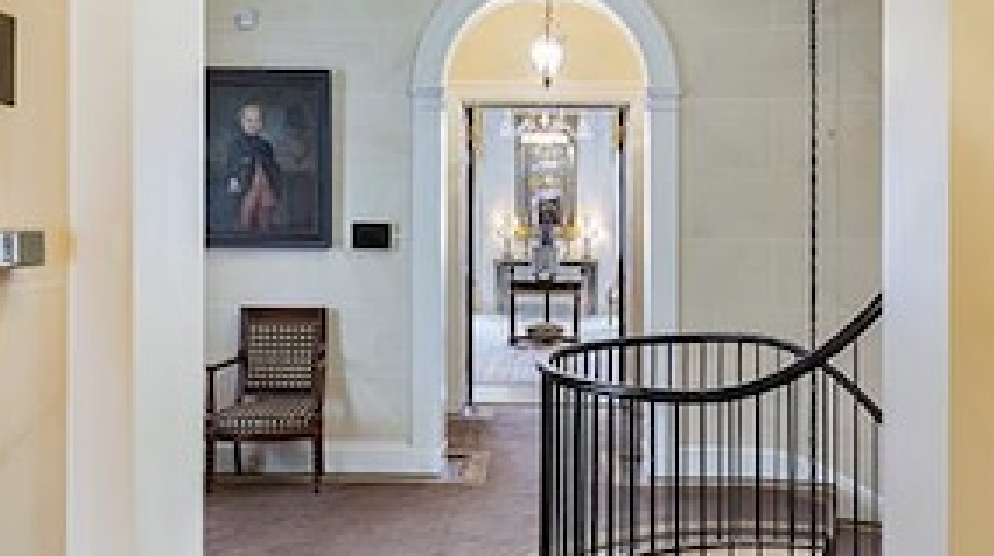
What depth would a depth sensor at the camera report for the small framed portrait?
approximately 4.62 meters
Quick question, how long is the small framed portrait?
approximately 0.69 meters
